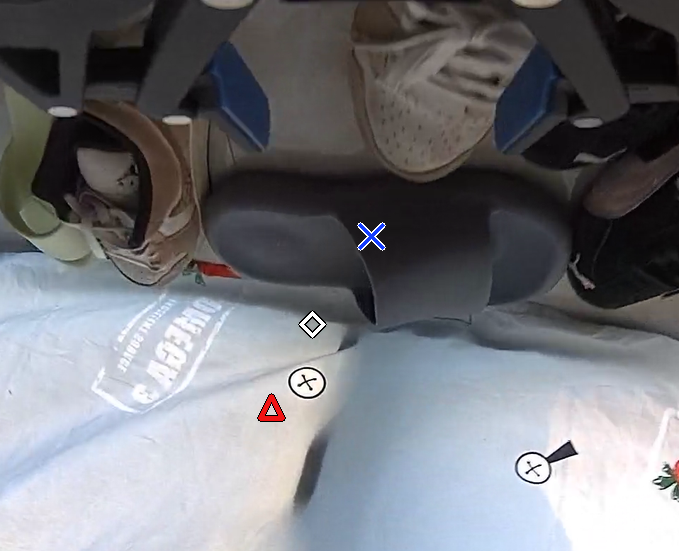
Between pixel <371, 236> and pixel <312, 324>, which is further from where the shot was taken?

Pixel <312, 324>

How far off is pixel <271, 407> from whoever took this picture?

Roughly 419 millimetres

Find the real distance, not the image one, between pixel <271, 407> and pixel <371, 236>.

Roughly 177 millimetres

